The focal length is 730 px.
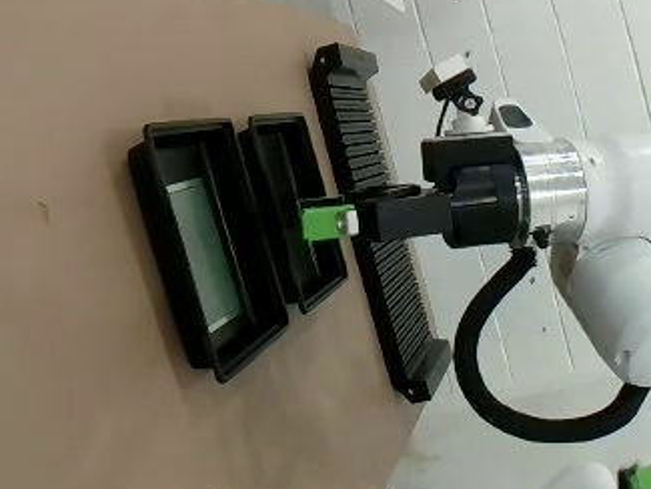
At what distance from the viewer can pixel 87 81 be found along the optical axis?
478 mm

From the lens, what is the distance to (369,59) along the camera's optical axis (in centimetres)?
99.9

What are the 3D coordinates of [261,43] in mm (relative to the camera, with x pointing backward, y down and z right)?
(-766, -217, -73)

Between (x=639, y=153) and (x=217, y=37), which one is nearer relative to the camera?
(x=639, y=153)

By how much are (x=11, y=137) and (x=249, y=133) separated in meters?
0.27

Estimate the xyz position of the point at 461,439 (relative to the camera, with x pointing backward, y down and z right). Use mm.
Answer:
(-2098, 588, 400)

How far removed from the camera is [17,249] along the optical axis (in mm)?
388

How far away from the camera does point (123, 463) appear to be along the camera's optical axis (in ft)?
1.40

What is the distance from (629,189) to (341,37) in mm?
631

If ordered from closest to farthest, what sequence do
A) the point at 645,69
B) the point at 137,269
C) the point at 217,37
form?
the point at 137,269 → the point at 217,37 → the point at 645,69

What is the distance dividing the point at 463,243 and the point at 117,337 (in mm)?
265

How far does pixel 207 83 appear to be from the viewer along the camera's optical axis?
25.28 inches

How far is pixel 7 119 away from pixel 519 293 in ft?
5.94

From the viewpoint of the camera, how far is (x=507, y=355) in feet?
6.80

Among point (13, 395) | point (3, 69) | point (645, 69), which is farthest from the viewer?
point (645, 69)

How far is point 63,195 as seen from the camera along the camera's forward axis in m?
0.43

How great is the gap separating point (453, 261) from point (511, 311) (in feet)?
0.74

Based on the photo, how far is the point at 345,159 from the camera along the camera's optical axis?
35.30 inches

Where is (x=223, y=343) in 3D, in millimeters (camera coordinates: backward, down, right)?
(-569, 78, -82)

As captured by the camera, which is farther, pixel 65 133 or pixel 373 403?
pixel 373 403

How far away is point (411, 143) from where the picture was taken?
2107 millimetres

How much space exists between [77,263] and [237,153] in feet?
0.69

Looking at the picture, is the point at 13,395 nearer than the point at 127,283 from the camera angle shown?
Yes
